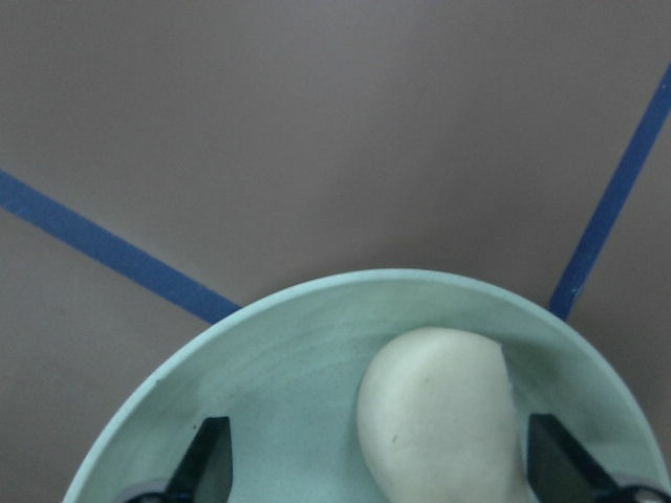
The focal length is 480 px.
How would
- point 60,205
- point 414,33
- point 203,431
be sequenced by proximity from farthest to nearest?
1. point 414,33
2. point 60,205
3. point 203,431

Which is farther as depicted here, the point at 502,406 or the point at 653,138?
the point at 653,138

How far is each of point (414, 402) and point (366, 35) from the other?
129 mm

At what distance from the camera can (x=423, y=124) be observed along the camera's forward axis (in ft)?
0.591

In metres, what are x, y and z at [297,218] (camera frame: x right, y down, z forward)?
(-0.015, -0.011, 0.170)

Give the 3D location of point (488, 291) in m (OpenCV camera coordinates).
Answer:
(0.046, 0.013, 0.151)

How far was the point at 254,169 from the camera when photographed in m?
0.167

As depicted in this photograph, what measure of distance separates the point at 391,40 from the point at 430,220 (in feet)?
0.224

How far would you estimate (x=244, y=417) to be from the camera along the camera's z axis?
157 millimetres

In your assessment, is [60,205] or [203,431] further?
[60,205]

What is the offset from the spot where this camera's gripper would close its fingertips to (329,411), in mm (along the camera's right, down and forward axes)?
(-15, -4, 3)

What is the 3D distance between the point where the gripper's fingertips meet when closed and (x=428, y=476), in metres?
0.023

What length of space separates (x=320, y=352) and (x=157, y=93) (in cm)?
10.2

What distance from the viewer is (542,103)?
0.190 m

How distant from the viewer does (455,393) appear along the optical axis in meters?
0.148

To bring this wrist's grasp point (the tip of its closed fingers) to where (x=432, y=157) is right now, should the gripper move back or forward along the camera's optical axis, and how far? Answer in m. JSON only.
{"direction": "forward", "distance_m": 0.020}

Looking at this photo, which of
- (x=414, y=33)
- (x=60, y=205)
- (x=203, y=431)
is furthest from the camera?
(x=414, y=33)

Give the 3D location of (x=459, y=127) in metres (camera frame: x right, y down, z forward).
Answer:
(0.045, -0.047, 0.183)

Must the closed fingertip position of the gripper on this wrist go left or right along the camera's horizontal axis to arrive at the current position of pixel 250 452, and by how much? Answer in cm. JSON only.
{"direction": "left", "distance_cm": 4.1}

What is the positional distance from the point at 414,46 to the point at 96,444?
0.546 ft

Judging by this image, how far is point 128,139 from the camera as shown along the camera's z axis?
160mm

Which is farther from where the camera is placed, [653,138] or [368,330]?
[653,138]

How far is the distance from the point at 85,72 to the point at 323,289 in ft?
0.349

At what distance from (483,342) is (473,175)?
0.210 ft

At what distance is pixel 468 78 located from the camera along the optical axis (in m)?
0.184

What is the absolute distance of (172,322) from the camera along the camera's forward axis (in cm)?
16.0

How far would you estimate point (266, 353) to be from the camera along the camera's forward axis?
15.3 centimetres
